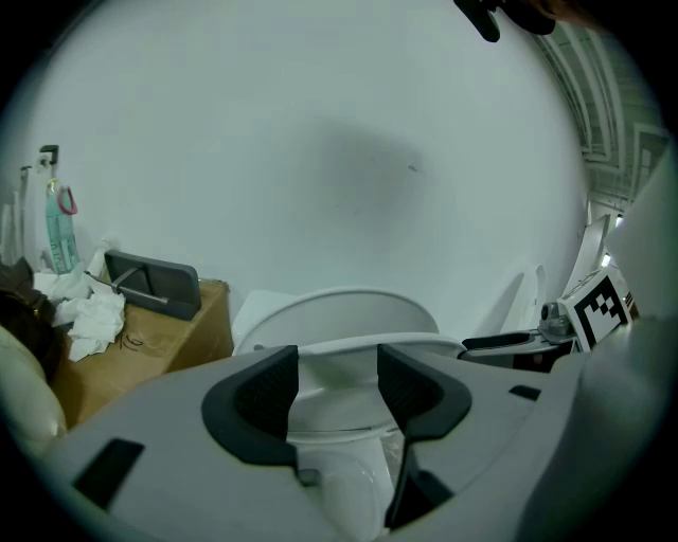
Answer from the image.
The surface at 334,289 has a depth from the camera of 179 mm.
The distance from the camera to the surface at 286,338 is 186 mm.
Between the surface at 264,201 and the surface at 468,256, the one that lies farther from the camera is the surface at 468,256.
